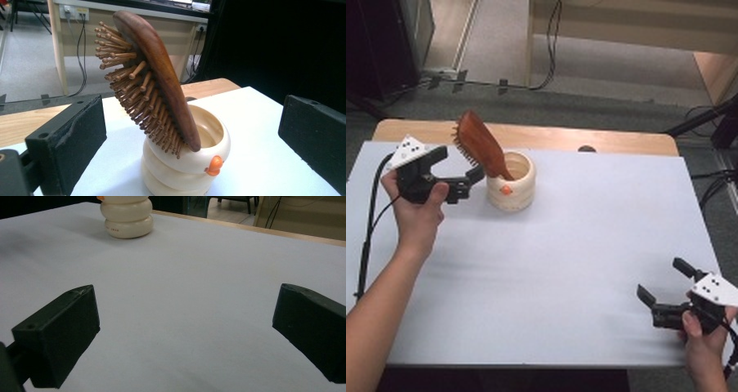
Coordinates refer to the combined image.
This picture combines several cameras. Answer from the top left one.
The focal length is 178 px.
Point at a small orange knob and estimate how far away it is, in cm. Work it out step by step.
Pixel: (213, 166)
Endpoints: (209, 175), (221, 157)
Apparent span = √((221 - 209)² + (175 - 157)²) = 22 px
Real span ≈ 2.2 cm
Depth = focal length × real span / apparent span = 178 × 2.2 / 22 = 17.8 cm
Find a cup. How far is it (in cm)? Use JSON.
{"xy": [185, 162], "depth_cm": 18.0}
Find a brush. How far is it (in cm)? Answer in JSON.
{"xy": [157, 87], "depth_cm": 11.1}
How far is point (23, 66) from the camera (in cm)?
173.9
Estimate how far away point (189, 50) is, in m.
1.870
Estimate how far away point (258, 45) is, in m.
1.228
